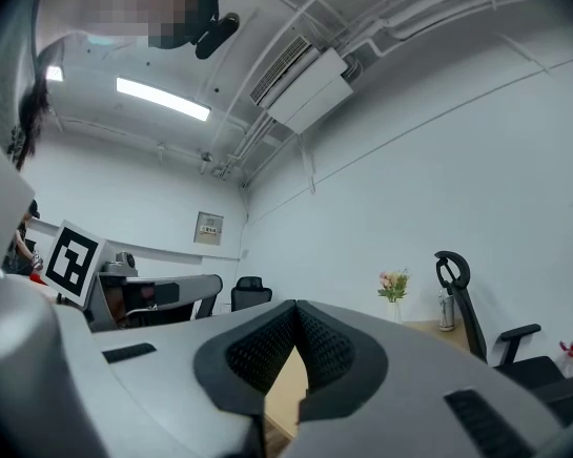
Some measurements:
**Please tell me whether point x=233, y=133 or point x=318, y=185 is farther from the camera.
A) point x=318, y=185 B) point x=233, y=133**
B

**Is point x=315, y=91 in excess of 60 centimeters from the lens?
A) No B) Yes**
B

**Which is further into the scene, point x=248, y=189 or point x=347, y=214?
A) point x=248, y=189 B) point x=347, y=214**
A

